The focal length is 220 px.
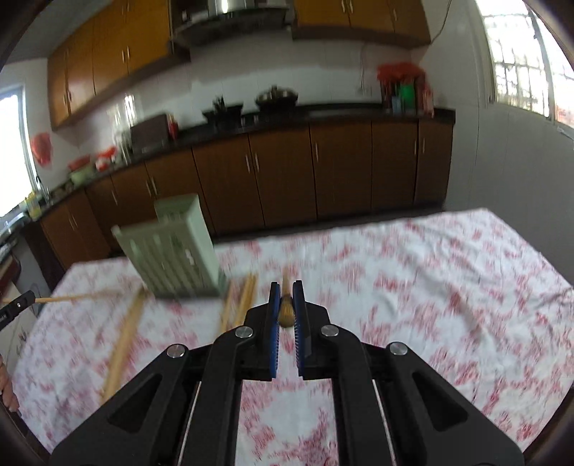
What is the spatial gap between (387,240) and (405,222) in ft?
0.278

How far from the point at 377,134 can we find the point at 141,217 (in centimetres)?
181.4

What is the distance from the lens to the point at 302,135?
1.262 meters

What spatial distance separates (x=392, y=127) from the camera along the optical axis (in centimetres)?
123.6

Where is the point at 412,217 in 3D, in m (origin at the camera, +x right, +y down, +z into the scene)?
(0.973, -0.122, 1.512)

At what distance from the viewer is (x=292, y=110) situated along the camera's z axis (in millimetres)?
1453

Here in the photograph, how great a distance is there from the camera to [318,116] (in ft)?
4.143

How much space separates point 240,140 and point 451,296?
1309 millimetres

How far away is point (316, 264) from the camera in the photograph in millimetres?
355

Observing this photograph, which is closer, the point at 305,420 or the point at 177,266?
the point at 305,420

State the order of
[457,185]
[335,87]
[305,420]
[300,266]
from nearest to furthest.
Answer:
[305,420] < [300,266] < [457,185] < [335,87]

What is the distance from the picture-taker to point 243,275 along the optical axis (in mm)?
353

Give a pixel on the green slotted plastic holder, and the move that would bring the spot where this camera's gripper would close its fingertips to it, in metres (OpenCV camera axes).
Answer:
(176, 247), offset (-0.143, -0.017, 0.130)

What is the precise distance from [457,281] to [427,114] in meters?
1.583

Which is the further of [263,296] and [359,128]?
[359,128]

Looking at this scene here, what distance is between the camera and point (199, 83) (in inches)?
57.44

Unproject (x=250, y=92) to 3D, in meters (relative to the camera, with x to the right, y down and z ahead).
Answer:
(-0.295, -1.161, 1.549)

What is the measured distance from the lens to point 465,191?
126.2 cm
